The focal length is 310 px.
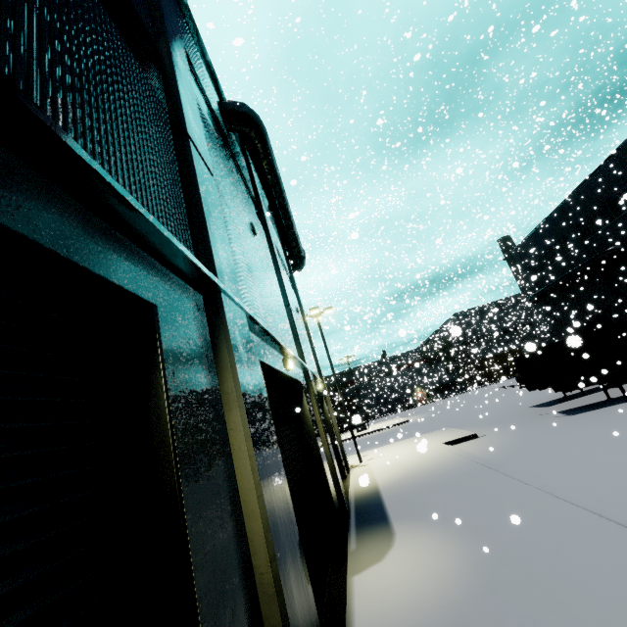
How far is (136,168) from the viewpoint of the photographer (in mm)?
3000

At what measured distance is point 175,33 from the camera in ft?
19.5

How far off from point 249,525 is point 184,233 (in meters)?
3.20

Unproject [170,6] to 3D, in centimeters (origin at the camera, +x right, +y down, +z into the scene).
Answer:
(-289, -622, 635)

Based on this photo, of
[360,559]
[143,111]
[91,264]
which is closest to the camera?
[91,264]

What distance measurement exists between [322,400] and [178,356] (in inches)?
619

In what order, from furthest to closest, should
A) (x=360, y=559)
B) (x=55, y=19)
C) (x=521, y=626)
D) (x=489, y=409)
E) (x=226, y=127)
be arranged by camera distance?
(x=489, y=409) > (x=226, y=127) > (x=360, y=559) > (x=521, y=626) > (x=55, y=19)

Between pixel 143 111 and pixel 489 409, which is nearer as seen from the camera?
pixel 143 111

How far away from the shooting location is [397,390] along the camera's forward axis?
214ft

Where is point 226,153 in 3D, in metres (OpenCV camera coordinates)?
(-2.78, -5.14, 10.06)

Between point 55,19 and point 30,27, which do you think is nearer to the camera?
point 30,27

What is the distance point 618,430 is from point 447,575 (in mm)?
10579

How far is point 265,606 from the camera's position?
9.02 ft

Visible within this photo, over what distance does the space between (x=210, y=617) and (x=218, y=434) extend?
50.5 inches

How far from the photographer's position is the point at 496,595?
4699 millimetres

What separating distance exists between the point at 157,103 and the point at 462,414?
31986mm

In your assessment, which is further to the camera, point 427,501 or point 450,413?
point 450,413

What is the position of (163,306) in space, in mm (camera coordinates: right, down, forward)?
(-1290, -63, 2689)

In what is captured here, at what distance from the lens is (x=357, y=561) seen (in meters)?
6.99

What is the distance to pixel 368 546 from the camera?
298 inches

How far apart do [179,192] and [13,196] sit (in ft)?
8.80

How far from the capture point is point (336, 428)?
18.1 meters

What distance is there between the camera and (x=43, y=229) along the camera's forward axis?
65.7 inches
